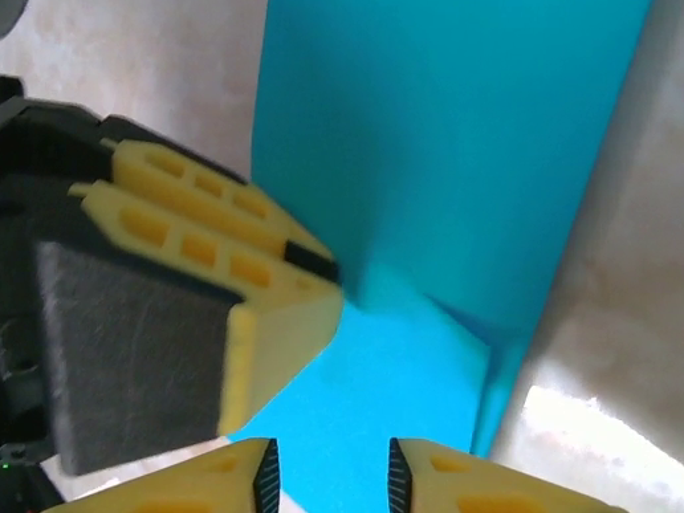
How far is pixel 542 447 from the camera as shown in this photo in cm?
11.1

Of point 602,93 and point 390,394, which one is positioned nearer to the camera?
point 602,93

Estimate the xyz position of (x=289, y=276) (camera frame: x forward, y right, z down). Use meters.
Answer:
(0.117, -0.012, 0.004)

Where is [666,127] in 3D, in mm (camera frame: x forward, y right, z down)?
(86, 53, -21)

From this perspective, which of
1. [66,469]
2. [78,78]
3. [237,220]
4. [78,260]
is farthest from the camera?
[78,78]

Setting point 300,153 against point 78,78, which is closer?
point 300,153

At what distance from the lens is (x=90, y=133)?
11.9 cm

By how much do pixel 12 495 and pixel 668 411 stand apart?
507 mm

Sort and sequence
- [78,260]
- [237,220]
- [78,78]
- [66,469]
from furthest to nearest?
[78,78], [237,220], [66,469], [78,260]

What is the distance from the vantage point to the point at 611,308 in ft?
0.316

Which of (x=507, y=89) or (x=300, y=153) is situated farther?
(x=300, y=153)

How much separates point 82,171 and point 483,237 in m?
0.091

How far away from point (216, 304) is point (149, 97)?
130 mm

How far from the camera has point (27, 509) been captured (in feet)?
1.420

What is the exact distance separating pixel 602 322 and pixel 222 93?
0.125 metres

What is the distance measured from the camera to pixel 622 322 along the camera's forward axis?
95mm

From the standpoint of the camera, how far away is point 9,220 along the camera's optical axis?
0.086 meters

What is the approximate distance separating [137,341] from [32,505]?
0.448 m

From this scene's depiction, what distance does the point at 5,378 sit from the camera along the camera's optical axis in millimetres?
97

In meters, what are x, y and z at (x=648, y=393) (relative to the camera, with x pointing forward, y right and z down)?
(0.095, 0.056, 0.025)

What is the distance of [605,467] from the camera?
0.103m

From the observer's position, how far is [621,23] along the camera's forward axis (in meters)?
0.087

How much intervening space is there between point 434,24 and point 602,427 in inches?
3.47
